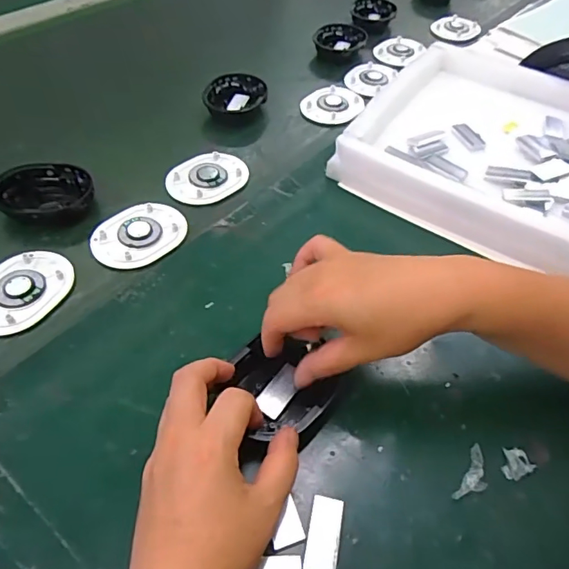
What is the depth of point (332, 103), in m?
0.625
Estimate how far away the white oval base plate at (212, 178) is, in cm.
51.5
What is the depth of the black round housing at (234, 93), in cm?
60.6
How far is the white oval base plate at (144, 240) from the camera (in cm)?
45.6
